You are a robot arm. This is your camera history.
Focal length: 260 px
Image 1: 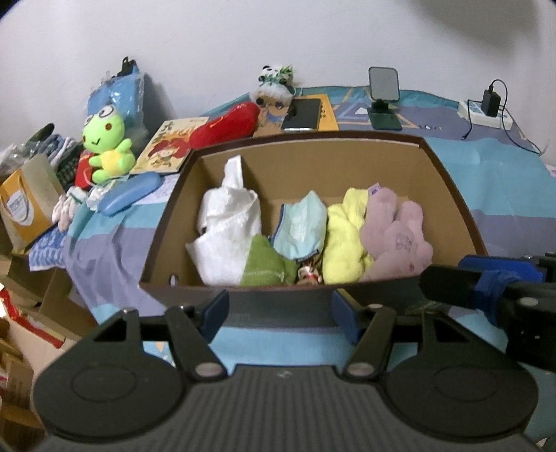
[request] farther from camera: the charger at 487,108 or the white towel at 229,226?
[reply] the charger
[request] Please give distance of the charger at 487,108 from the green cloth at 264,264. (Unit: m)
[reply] roughly 0.690 m
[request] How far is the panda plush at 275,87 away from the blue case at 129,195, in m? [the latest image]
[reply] roughly 0.414 m
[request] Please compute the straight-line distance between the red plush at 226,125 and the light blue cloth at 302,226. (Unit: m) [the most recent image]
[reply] roughly 0.327 m
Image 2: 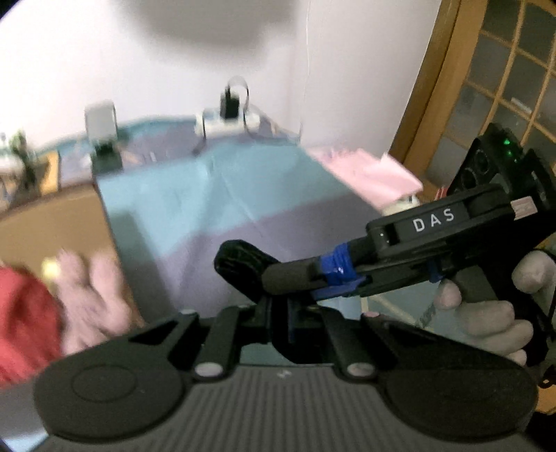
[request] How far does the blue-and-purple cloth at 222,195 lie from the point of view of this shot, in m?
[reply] roughly 0.437 m
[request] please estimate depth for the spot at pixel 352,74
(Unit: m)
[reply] roughly 0.864 m
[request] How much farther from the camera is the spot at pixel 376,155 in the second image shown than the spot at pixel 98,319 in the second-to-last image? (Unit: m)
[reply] 0.958 m
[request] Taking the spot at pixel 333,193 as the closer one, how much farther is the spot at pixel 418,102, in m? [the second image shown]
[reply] roughly 0.690 m
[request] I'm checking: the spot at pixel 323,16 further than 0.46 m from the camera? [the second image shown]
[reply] yes
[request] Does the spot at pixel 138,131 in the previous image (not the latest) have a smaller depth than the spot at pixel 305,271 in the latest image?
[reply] no
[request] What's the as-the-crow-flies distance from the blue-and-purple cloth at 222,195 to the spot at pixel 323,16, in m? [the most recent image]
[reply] roughly 0.686 m
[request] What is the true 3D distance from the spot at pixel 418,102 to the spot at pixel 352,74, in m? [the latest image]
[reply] roughly 0.618 m
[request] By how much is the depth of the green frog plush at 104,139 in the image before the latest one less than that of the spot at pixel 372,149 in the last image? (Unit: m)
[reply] 0.850 m
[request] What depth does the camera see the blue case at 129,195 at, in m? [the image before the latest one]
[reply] roughly 0.460 m
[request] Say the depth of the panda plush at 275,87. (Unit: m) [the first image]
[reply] roughly 0.559 m
